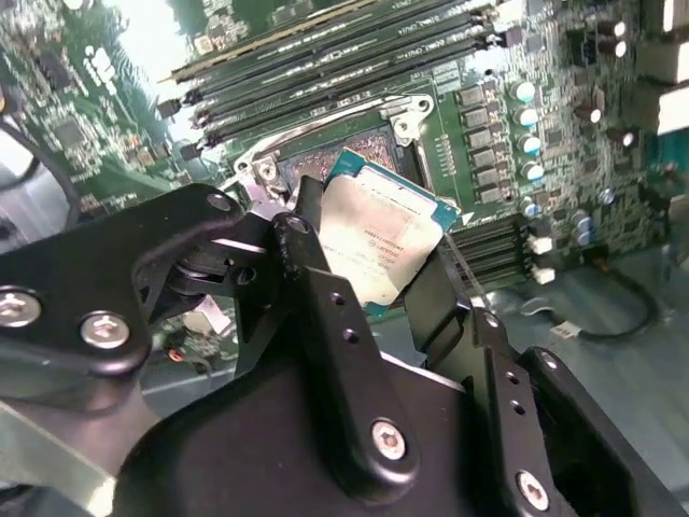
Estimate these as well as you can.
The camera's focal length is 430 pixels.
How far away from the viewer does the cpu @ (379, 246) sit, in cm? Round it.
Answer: 15 centimeters.
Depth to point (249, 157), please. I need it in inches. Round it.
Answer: 8 inches.
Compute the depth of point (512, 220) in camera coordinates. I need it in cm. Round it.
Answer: 23 centimeters.
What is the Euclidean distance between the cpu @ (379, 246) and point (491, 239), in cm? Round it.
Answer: 11 centimeters.
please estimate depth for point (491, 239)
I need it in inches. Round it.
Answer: 9 inches.
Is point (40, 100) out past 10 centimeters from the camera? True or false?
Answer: True.
